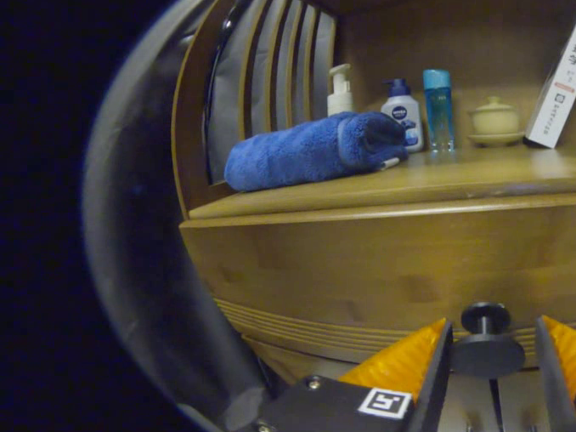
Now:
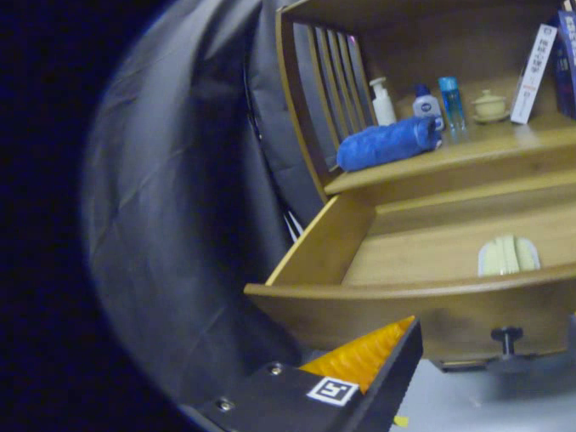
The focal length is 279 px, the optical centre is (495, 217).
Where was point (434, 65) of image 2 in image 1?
[426, 59]
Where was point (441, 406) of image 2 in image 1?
out of view
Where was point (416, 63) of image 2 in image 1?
[404, 55]
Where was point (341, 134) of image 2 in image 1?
[257, 135]
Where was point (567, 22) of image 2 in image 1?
out of view
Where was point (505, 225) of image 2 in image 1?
hidden
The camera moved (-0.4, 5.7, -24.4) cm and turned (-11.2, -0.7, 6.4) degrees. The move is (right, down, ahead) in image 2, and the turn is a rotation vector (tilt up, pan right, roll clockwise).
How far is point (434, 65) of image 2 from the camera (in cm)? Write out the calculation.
In image 1: (426, 59)
Lens distortion: too large to triangulate
Depth: about 58.8 cm
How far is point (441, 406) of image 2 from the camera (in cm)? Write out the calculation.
In image 1: out of view, so can't triangulate
Depth: about 43.0 cm
